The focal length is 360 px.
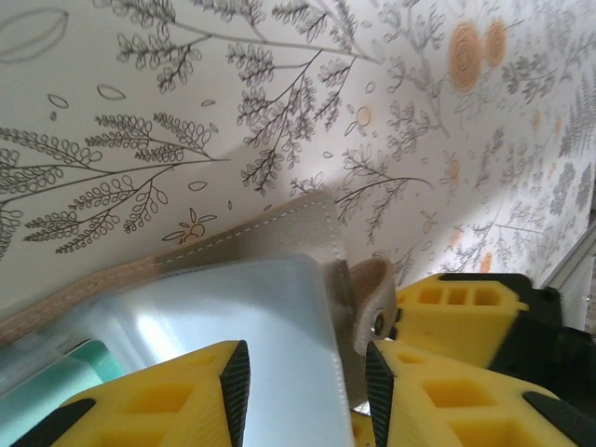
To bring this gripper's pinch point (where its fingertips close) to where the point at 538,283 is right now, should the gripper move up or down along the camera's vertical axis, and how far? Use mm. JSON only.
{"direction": "down", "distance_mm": 32}

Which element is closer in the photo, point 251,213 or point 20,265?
point 20,265

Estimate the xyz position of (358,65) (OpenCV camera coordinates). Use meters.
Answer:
(0.026, -0.070, 0.160)

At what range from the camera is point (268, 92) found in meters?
0.13

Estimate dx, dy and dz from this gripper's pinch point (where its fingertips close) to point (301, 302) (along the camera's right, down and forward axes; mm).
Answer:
(-2, -12, 10)

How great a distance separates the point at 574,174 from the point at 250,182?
1.417 ft

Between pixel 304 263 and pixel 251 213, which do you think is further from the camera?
pixel 251 213

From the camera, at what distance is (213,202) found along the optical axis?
5.01 inches

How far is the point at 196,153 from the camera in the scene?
0.12m

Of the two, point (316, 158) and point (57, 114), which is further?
point (316, 158)

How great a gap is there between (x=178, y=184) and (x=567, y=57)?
14.75 inches

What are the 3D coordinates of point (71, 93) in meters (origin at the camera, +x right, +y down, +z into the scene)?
(-0.061, -0.034, 0.095)

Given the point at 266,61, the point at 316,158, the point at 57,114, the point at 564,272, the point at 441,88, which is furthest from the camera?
the point at 564,272

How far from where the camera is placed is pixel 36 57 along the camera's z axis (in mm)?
89

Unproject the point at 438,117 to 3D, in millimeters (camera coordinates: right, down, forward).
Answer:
(79, -61, 208)

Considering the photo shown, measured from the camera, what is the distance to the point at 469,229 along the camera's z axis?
0.26 metres

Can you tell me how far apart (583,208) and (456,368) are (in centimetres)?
52.0

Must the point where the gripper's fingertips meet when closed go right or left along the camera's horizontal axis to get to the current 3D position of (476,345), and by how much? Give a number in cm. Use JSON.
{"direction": "right", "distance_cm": 7.3}

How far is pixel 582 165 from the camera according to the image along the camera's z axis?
423 mm

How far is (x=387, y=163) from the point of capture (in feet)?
0.61

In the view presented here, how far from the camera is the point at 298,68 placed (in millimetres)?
140

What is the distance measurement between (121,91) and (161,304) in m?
0.06

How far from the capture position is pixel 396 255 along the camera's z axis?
20.7 centimetres

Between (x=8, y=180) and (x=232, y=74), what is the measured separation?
7.2 cm

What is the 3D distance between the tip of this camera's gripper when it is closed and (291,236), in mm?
40

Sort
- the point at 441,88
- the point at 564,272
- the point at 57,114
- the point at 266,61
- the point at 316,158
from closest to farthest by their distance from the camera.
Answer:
the point at 57,114 → the point at 266,61 → the point at 316,158 → the point at 441,88 → the point at 564,272

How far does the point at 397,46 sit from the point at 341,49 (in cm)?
3.9
